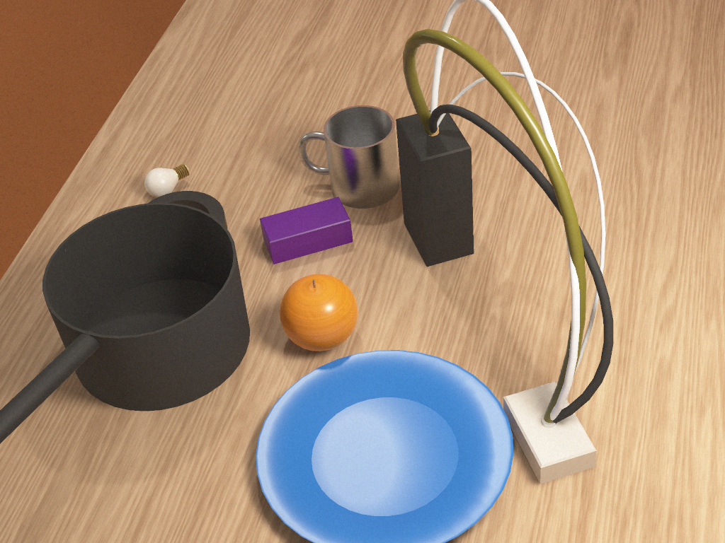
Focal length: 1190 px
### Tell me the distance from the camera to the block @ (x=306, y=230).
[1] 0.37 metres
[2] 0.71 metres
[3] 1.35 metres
[3] 1.35 metres

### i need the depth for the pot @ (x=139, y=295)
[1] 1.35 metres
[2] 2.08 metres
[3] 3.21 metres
[1] 1.35 metres

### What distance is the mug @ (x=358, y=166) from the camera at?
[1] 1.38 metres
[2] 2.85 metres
[1] 1.38 metres

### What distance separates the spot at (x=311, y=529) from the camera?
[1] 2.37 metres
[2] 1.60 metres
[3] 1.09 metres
[3] 1.09 metres

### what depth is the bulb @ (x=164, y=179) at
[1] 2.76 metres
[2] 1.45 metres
[2] 1.45 metres

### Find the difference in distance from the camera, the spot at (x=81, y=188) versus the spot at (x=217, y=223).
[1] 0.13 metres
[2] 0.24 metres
[2] 0.24 metres

